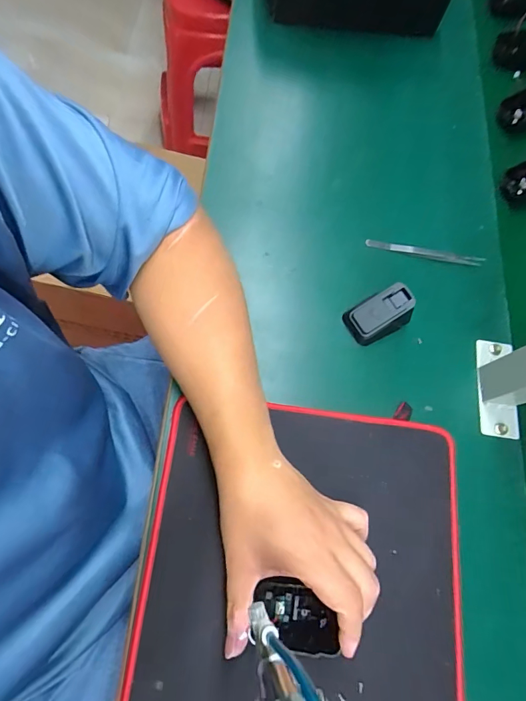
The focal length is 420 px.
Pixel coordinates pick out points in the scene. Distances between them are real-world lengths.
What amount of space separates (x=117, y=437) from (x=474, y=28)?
0.710 metres

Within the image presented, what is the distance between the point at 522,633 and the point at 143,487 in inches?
14.79

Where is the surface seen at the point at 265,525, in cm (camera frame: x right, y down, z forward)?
(0.2, 12.9, 30.9)

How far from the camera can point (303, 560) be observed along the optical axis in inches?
11.48

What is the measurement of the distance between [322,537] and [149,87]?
59.95 inches

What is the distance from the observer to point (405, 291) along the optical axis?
41.6 cm

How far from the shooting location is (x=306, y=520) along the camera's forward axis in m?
0.309

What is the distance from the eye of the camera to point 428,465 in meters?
0.393

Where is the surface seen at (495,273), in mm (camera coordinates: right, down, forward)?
(254, -84, 458)

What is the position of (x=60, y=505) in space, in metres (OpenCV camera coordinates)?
(-0.149, 0.114, 0.307)

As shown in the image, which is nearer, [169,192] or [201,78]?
[169,192]

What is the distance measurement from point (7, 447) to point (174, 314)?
148 mm

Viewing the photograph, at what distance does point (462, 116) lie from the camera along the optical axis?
541 millimetres

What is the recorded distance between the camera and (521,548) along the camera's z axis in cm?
38.2

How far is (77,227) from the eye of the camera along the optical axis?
279 millimetres

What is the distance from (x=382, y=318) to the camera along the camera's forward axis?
0.413 m

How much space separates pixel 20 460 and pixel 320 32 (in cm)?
61.3

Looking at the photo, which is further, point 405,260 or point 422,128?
point 422,128

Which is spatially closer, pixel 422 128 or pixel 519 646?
pixel 519 646

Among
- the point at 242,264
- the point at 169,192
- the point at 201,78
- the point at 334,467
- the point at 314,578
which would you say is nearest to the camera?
the point at 314,578

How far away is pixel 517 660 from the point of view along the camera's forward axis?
353mm

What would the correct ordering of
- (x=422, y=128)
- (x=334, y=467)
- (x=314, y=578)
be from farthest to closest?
(x=422, y=128) → (x=334, y=467) → (x=314, y=578)

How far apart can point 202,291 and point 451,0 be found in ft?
1.803
